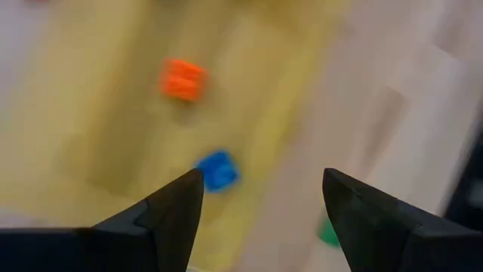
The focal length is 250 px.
gap between jaw tips and the small blue block seen at (x=216, y=165)?
a) 67 millimetres b) 123 millimetres
b
gap between jaw tips and the tiny orange block seen at (x=182, y=81)?
a) 145 millimetres b) 72 millimetres c) 36 millimetres d) 18 millimetres
a
